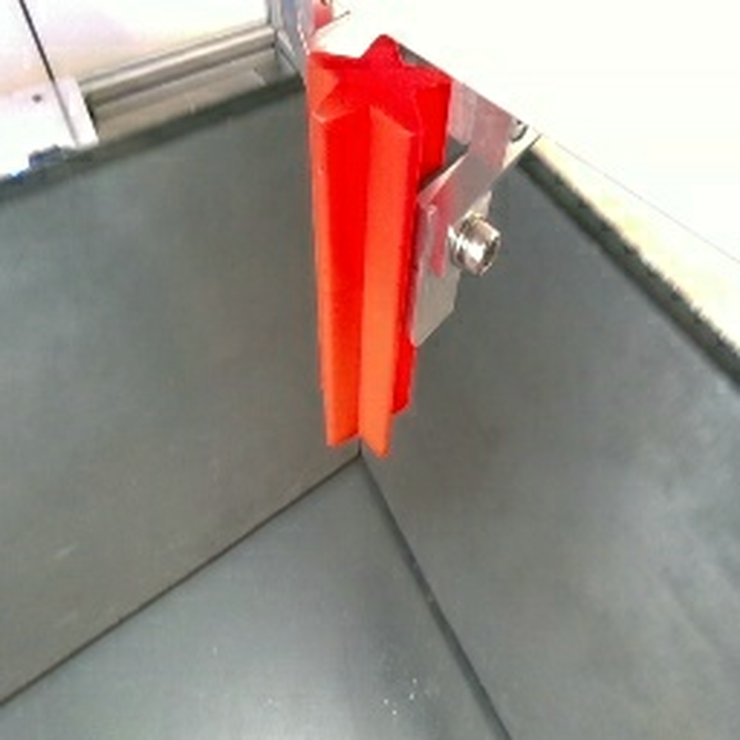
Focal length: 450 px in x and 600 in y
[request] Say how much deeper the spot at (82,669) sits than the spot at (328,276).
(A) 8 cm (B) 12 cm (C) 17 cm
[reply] C
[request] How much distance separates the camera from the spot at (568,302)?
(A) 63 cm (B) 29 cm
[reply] B
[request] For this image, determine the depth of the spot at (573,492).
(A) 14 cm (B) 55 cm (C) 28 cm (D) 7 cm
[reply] C
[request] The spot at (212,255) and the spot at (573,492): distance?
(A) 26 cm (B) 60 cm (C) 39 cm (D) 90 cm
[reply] A
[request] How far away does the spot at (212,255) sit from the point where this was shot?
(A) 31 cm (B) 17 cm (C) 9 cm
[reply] A
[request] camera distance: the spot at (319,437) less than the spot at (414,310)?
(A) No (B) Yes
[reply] A
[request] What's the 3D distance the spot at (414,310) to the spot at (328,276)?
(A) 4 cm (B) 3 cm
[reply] B
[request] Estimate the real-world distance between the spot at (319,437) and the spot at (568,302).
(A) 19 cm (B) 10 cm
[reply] A
